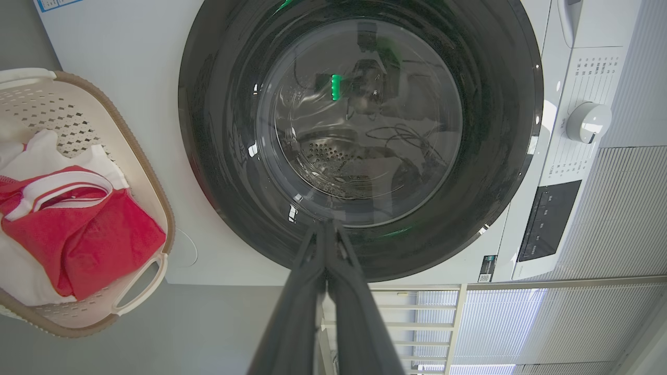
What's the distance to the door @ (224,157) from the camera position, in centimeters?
About 34.7 centimeters
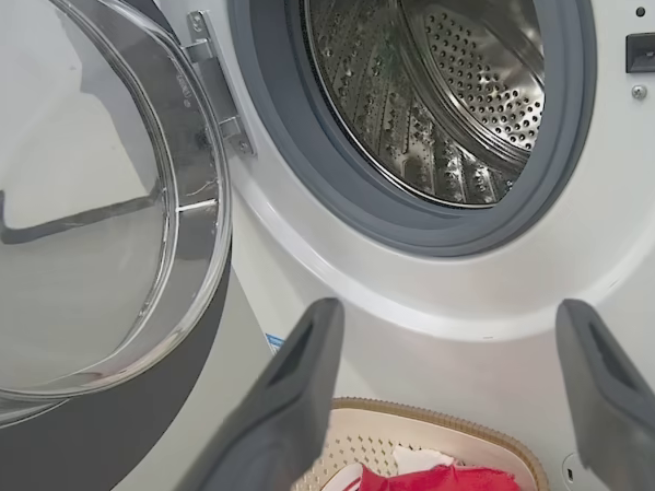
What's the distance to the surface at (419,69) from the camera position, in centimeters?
About 67.9 centimeters
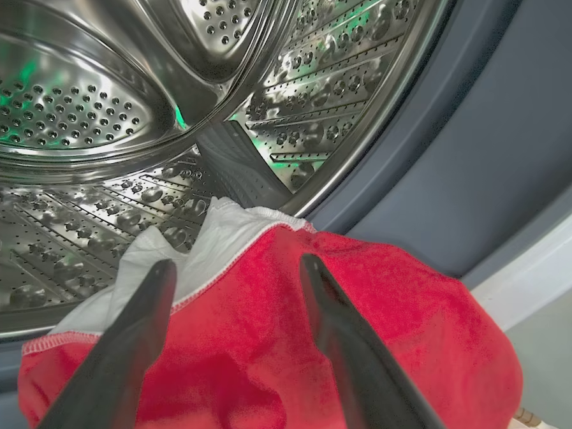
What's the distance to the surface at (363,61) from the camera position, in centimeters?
About 30.8 centimeters
